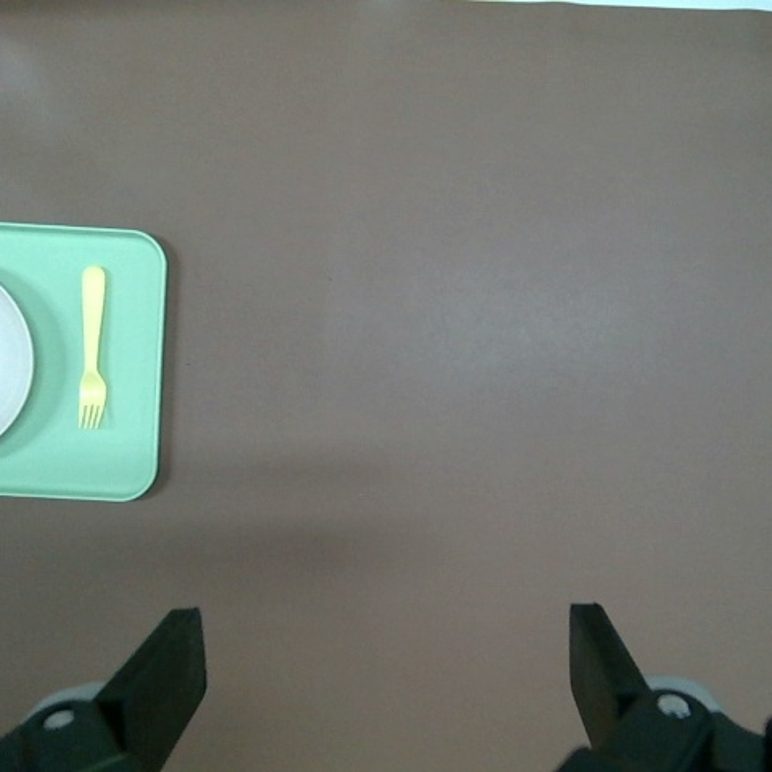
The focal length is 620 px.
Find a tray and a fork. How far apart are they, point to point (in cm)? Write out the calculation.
Tray: pixel (50, 459), depth: about 61.0 cm
Fork: pixel (94, 280), depth: about 60.6 cm
Offset in the image plane: about 18.1 cm
Depth offset = 61.0 - 60.6 = 0.4 cm
Straight-line distance = sqrt(offset in the image plane^2 + depth offset^2) = sqrt(18.1^2 + 0.4^2) = 18.1 cm
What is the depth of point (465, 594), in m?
0.628
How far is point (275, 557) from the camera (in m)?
0.622
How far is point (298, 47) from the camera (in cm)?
61.3
